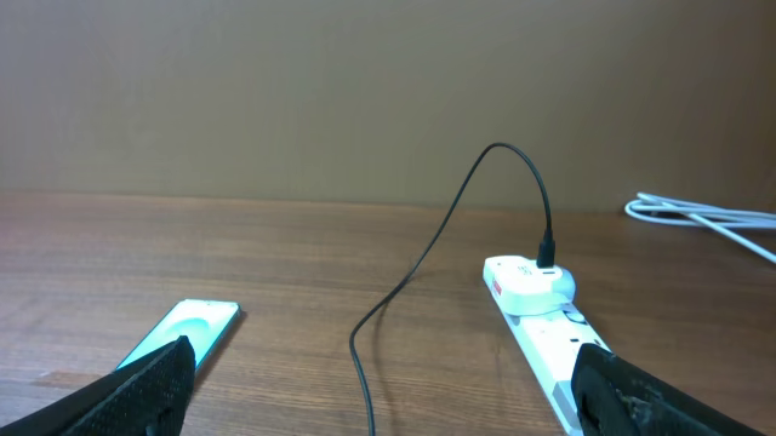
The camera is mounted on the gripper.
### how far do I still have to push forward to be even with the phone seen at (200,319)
approximately 0.225 metres

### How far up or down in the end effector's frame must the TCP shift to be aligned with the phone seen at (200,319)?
0.172 metres down

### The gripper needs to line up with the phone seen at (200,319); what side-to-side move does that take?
0.176 metres to the left

